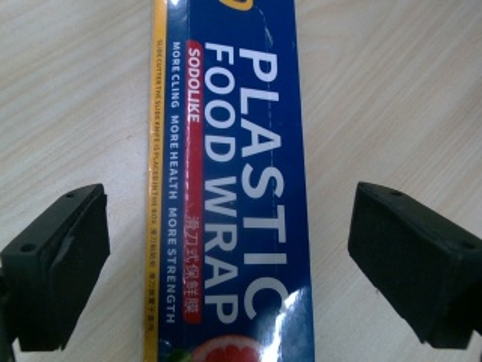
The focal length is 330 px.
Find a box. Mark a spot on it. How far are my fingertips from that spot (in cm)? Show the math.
Where the fingertips would meet: at (225, 202), depth ≈ 11.4 cm
Box: at (232, 151), depth ≈ 10.0 cm
Ahead = object depth - fingertip depth = 10.0 - 11.4 = -1.4 cm
Right of the fingertips ≈ 0.1 cm
Down from the fingertips ≈ -1.6 cm
Distance = √(ahead² + right² + down²) = √((-1.4)² + 0.1² + (-1.6)²) = 2.1 cm
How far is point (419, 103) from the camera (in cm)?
18.0
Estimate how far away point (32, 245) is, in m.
0.064
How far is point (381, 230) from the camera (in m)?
0.082
